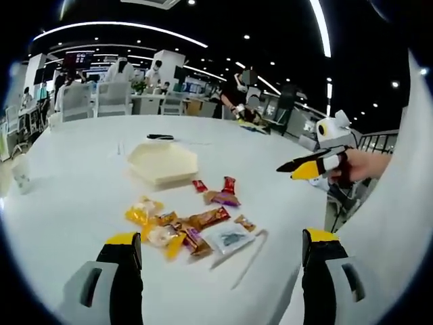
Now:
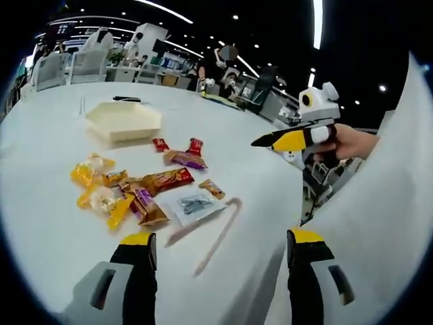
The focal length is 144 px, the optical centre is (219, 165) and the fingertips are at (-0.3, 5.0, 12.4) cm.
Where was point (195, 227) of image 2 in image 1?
[232, 254]
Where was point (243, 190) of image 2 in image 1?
[271, 220]
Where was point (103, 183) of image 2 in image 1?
[157, 222]
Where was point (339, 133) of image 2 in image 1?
[350, 158]
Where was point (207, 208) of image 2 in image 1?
[241, 240]
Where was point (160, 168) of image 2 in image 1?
[201, 207]
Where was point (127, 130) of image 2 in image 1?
[170, 175]
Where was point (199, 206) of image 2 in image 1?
[235, 239]
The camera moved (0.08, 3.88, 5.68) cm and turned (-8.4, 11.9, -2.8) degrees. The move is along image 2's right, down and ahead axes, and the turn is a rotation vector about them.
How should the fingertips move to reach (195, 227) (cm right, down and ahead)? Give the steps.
In image 1: (232, 254)
Lens distortion: too large to triangulate
Depth by eye ≈ 17.3 cm
Right of the camera ≈ -3.0 cm
Down from the camera ≈ 8.0 cm
Offset = (right, down, depth) - fingertips = (-3.0, 8.0, 17.3) - (-0.3, 5.0, 12.4) = (-2.7, 3.0, 4.9) cm
Between the fingers? no
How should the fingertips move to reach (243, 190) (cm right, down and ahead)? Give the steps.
In image 1: (271, 220)
Lens distortion: small
Corrected for the turn = (271, 220) rotated by (8.4, -11.9, 2.8) degrees = (236, 196)
Parallax in x = 236 - 243 = -7 px, too small to triangulate
Depth by eye ≈ 28.6 cm
Right of the camera ≈ 5.0 cm
Down from the camera ≈ 5.0 cm
Offset = (right, down, depth) - fingertips = (5.0, 5.0, 28.6) - (-0.3, 5.0, 12.4) = (5.3, 0.0, 16.2) cm
Between the fingers? no
